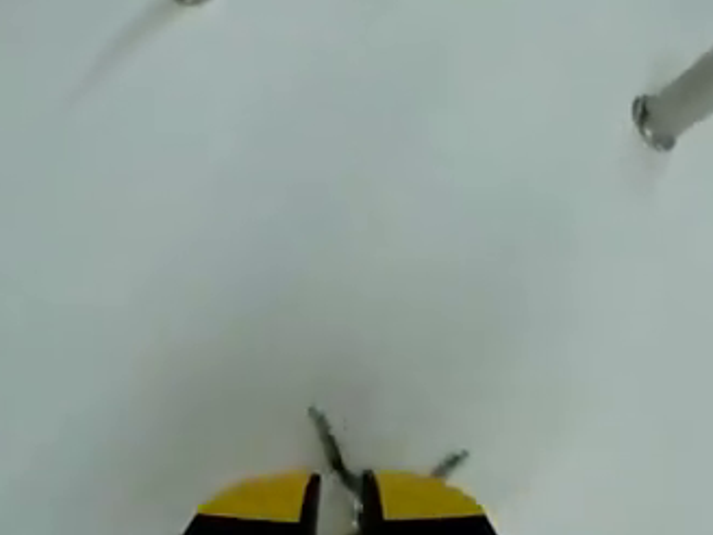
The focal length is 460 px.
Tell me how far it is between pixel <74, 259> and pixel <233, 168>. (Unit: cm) 5.8 cm
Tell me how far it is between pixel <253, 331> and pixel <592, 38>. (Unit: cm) 19.1 cm
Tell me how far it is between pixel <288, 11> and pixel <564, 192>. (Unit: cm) 12.0 cm
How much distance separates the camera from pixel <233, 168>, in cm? 13.5 cm
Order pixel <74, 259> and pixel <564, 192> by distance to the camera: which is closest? Pixel <74, 259>
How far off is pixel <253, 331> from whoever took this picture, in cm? 12.6 cm
